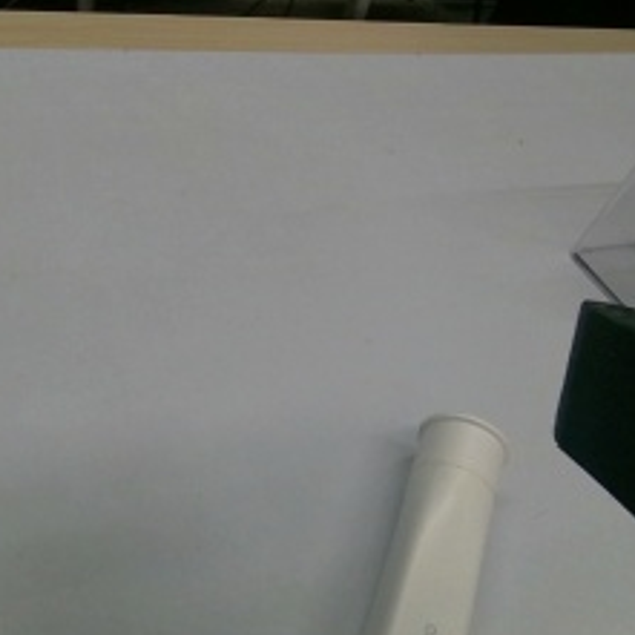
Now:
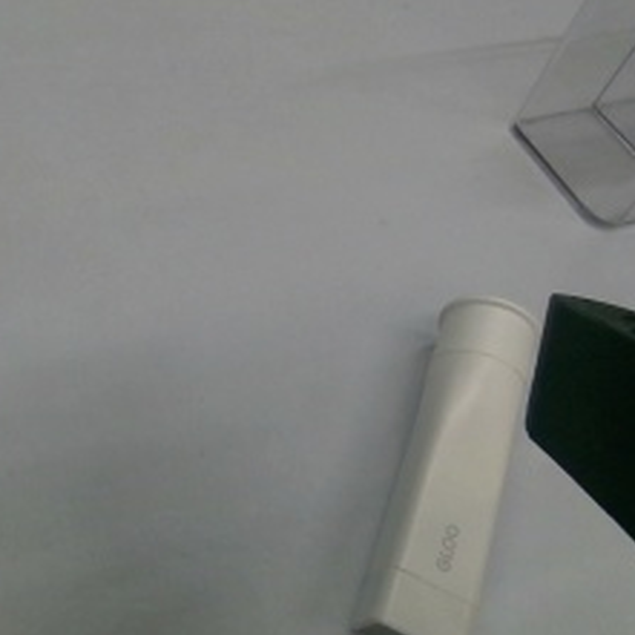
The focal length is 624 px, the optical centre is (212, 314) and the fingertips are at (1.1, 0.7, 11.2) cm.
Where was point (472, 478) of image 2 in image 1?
[449, 580]
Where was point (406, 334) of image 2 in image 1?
[389, 445]
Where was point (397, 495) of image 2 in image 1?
[380, 595]
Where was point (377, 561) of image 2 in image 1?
out of view
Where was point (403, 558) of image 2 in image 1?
out of view
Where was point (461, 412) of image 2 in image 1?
[438, 519]
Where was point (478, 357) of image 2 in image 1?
[454, 469]
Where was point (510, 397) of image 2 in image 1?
[481, 507]
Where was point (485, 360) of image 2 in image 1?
[460, 472]
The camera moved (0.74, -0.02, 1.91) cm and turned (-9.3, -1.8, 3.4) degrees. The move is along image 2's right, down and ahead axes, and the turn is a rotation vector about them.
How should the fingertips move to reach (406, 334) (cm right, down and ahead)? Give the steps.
In image 1: (389, 445)
Lens distortion: small
With the camera's turn undone = (389, 445) rotated by (9.3, 1.8, -3.4) degrees = (411, 332)
Shift in x = 411 - 406 = 5 px, too small to triangulate
Depth by eye ≈ 18.6 cm
Right of the camera = (x - centre x) × depth / focal length = (406 - 212) × 18.6 / 624 = 5.8 cm
Down from the camera = (y - centre y) × depth / focal length = (334 - 314) × 18.6 / 624 = 0.6 cm
Offset = (right, down, depth) - fingertips = (5.8, 0.6, 18.6) - (1.1, 0.7, 11.2) = (4.7, -0.1, 7.4) cm
Between the fingers? no
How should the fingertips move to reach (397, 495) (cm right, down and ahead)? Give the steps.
In image 1: (380, 595)
Lens distortion: small
With the camera's turn undone = (380, 595) rotated by (9.3, 1.8, -3.4) degrees = (404, 472)
Shift in y = 472 - 495 = -23 px
Pixels from centre = 472 - 314 = 158 px
Depth = (focal length × move down - pixels from centre × move ahead) / shift = (624 × (-0.02) - 158 × 1.91) / (-23) = (-12.48 - 301.78) / (-23) = -314.26 / (-23) = 13.7 cm
Right of the camera = (x - centre x) × depth / focal length = (397 - 212) × 13.7 / 624 = 4.1 cm
Down from the camera = (y - centre y) × depth / focal length = (495 - 314) × 13.7 / 624 = 4.0 cm
Offset = (right, down, depth) - fingertips = (4.1, 4.0, 13.7) - (1.1, 0.7, 11.2) = (3.0, 3.3, 2.5) cm
Between the fingers? no
